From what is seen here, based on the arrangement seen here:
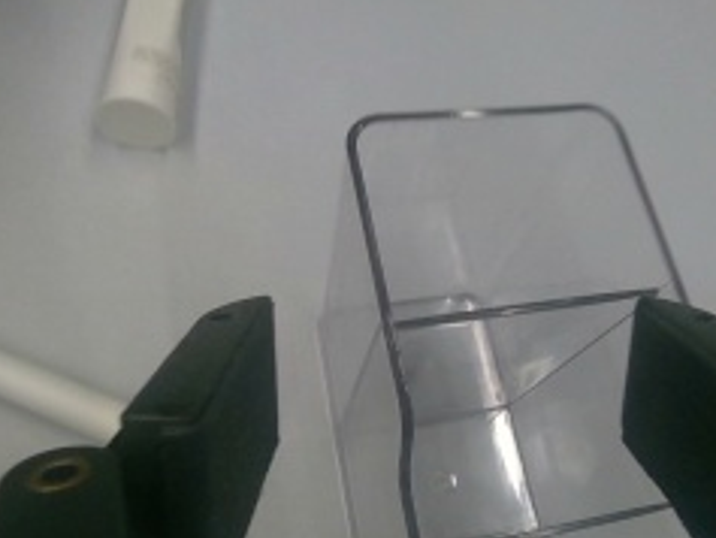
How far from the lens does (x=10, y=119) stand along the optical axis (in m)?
0.241

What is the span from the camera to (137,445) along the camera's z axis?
0.219 ft

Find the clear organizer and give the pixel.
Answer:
(503, 379)

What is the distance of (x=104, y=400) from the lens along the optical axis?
19.3 centimetres

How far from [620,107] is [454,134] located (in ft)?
0.578

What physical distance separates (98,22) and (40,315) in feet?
0.406

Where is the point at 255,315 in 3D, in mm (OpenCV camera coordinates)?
(-14, 7, 91)

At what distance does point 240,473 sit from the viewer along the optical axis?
0.253 feet

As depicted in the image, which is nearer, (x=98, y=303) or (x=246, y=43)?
(x=98, y=303)

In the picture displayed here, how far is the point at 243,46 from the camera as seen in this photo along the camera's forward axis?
271 millimetres

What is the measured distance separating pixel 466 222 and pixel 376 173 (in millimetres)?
37

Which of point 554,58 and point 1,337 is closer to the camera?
point 1,337

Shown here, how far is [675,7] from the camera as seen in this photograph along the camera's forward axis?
12.52 inches

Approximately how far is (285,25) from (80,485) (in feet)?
0.811

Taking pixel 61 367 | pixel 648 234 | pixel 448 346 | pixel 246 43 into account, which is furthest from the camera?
pixel 246 43

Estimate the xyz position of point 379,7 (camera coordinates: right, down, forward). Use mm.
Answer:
(9, -113, 290)

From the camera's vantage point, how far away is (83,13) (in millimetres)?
266

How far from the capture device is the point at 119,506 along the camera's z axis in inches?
2.38
